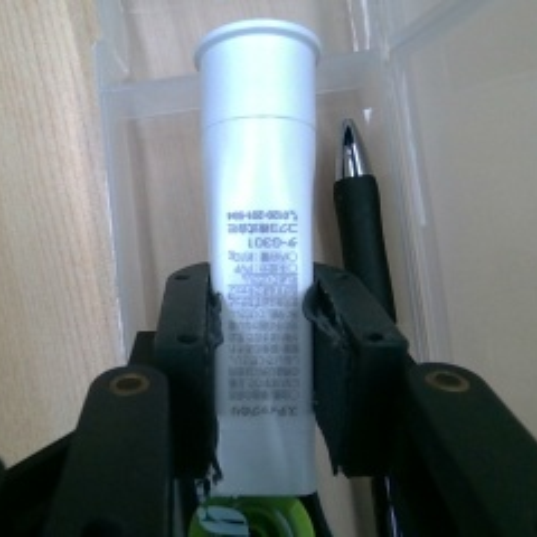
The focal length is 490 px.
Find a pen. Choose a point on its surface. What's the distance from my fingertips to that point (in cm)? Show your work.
Where the fingertips would meet: pixel (254, 296), depth ≈ 11.2 cm
Pen: pixel (356, 186), depth ≈ 12.4 cm
Forward = object depth − fingertip depth = 12.4 − 11.2 = 1.2 cm
Right of the fingertips ≈ 2.7 cm
Down from the fingertips ≈ -2.7 cm
Distance = √(forward² + right² + down²) = √(1.2² + 2.7² + (-2.7)²) = 4.0 cm
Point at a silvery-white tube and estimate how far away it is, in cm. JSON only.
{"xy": [258, 54], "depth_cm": 8.6}
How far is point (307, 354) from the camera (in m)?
0.088
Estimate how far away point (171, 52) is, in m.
0.139
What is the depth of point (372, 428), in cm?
7.4
